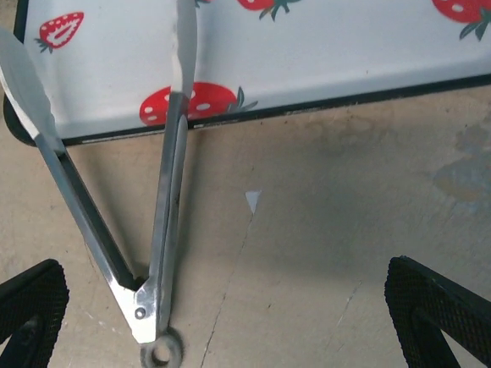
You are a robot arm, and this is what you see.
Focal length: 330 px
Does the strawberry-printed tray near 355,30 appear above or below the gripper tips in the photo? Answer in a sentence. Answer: In the photo, the strawberry-printed tray near 355,30 is above the gripper tips.
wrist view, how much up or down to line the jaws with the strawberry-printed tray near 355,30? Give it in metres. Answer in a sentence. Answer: Viewed through the wrist-mounted camera, the strawberry-printed tray near 355,30 is displaced vertically from the gripper's boresight by 0.050m up.
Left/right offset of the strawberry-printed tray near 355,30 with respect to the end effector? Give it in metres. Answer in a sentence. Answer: The horizontal offset in the image from the tool tip to the strawberry-printed tray near 355,30 is 0.087m right.
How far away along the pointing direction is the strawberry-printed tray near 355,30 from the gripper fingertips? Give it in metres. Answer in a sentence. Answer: The axial distance from the jaws to the strawberry-printed tray near 355,30 is 0.168m.
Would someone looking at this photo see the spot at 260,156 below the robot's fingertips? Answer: No.
